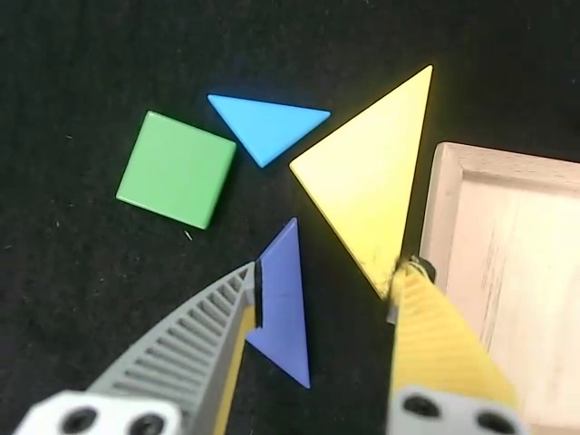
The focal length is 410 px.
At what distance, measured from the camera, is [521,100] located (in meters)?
0.167

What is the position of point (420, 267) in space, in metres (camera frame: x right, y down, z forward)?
(0.043, 0.017, 0.128)

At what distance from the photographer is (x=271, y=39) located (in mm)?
162

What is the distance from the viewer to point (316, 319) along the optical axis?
6.38 inches

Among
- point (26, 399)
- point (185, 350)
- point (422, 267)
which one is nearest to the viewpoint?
point (185, 350)

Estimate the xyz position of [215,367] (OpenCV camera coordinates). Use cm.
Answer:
(-1.4, 3.3, 8.7)

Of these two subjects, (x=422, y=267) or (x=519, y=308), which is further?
(x=519, y=308)

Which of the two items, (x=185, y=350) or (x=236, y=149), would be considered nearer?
(x=185, y=350)

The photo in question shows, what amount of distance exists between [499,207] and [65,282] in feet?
0.561

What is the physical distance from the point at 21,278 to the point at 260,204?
9.4 centimetres

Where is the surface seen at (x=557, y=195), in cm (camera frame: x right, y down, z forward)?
(11.1, -0.7, 16.6)

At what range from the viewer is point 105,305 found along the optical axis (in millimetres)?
158

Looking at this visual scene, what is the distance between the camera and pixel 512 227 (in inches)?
6.51

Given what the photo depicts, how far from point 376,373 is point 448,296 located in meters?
0.041

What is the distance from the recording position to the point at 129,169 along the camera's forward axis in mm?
149

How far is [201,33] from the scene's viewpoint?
16.1cm

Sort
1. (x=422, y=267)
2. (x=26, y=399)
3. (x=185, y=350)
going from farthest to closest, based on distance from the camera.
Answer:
(x=26, y=399) > (x=422, y=267) > (x=185, y=350)

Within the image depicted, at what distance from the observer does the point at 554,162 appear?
16.4 centimetres

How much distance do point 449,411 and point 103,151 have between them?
0.463 ft

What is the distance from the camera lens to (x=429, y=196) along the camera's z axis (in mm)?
164

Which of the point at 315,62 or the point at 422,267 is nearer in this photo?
the point at 422,267

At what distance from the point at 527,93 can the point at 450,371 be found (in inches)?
5.22

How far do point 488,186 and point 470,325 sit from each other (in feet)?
0.183
